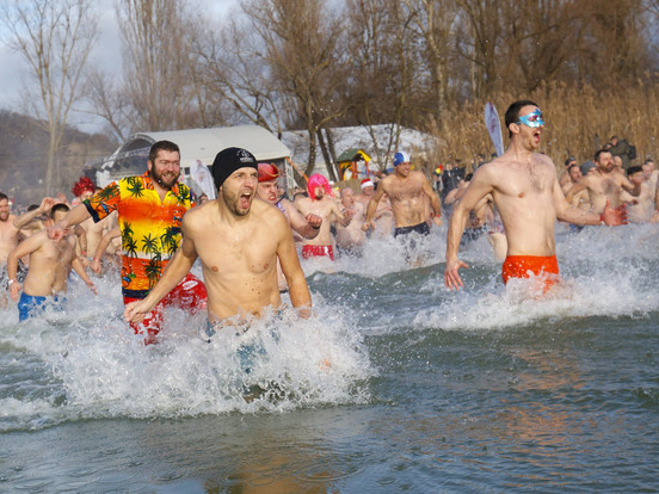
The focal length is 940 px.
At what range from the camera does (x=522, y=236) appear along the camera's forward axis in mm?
6295

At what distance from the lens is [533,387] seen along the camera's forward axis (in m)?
4.96

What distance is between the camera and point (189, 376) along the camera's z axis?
531cm

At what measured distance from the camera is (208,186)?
14.8m

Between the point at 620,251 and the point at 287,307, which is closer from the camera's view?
the point at 287,307

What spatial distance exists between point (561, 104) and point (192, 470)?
19076 mm

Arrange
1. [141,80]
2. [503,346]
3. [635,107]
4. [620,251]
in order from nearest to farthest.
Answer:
[503,346], [620,251], [635,107], [141,80]

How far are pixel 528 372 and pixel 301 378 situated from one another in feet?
4.23

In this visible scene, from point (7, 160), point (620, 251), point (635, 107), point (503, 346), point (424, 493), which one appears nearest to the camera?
point (424, 493)

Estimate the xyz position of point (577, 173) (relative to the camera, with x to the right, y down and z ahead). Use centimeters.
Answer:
(384, -114, 1465)

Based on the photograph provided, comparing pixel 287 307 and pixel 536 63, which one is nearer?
pixel 287 307

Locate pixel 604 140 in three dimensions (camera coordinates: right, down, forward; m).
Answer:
(5.93, -2.30, 20.39)

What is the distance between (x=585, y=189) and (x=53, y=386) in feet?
30.1

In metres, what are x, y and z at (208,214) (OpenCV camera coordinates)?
(-0.64, -0.17, 4.96)

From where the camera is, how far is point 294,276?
4925mm

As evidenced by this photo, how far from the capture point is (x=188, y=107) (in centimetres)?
4239

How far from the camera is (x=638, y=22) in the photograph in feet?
107

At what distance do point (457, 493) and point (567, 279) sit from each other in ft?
11.4

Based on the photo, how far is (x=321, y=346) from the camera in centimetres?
506

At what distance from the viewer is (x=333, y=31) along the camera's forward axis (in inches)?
1319

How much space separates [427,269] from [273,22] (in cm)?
2307

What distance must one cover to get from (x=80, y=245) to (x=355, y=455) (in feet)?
23.7

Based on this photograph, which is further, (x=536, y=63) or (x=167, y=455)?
(x=536, y=63)
